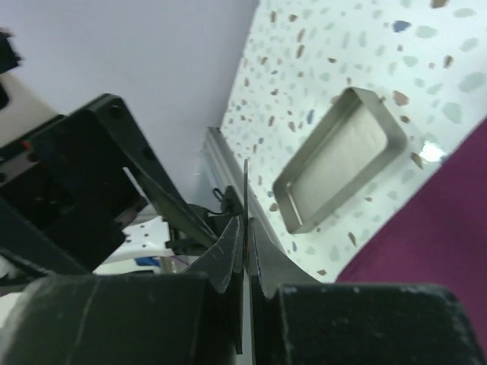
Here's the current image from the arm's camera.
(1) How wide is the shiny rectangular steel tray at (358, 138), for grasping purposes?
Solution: Close to 9.3 cm.
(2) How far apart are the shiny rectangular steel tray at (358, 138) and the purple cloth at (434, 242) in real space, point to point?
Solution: They're about 13.9 cm apart.
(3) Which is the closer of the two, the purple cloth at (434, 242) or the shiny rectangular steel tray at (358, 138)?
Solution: Looks like the purple cloth.
